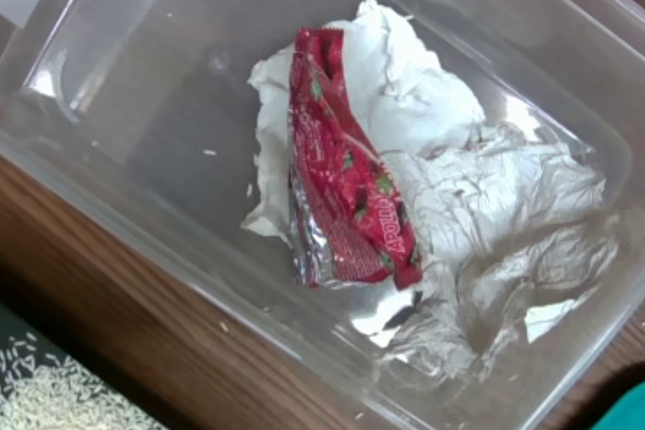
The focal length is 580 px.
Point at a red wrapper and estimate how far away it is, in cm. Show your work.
Location: (356, 245)
Edges: (334, 30), (360, 283)
Size in pixels = sqrt((360 - 334)^2 + (283 - 30)^2) = 254 px
Actual size: about 12.0 cm
Distance = focal length * actual size / size in pixels = 580 * 12.0 / 254 = 27.4 cm
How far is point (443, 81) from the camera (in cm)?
30.4
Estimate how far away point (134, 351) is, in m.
0.34
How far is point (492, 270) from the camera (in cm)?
28.3
